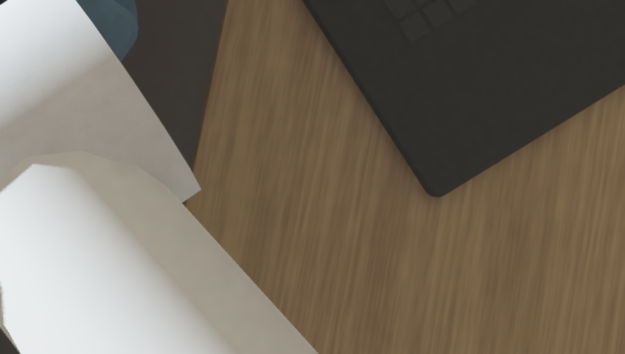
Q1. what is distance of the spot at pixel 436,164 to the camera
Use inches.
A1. 37.8

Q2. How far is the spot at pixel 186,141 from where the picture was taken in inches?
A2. 60.8

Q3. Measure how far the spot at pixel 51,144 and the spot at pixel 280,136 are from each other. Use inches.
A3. 23.1

